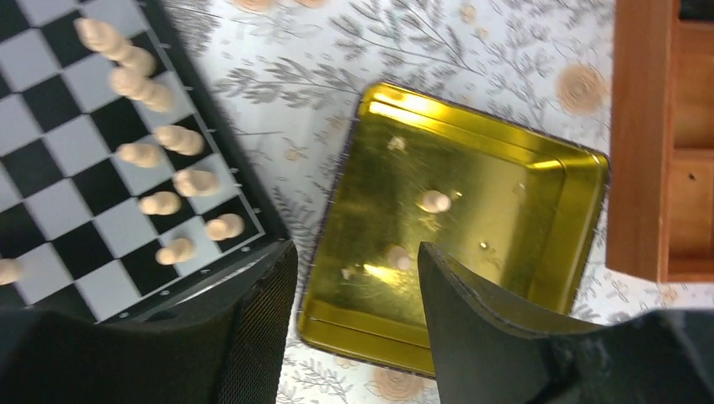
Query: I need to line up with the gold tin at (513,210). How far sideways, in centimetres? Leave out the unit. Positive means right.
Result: +12
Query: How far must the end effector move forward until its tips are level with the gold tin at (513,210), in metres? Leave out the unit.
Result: 0.10
